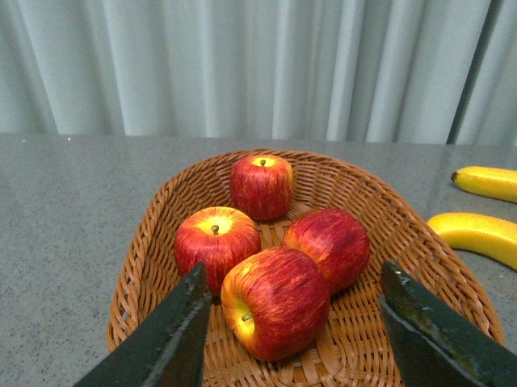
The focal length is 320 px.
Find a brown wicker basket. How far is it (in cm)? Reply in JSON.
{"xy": [350, 355], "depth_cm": 22.6}
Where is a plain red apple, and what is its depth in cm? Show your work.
Pixel: (275, 297)
Edge pixels: (250, 257), (303, 347)
Span in the image = sqrt((303 - 250)^2 + (347 - 257)^2) = 104 px
Real span ≈ 6.5 cm
Distance = focal length * real span / span in the image = 320 * 6.5 / 104 = 20.0 cm
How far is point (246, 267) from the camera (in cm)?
21.0
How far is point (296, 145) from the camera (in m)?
0.62
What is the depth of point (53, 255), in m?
0.33
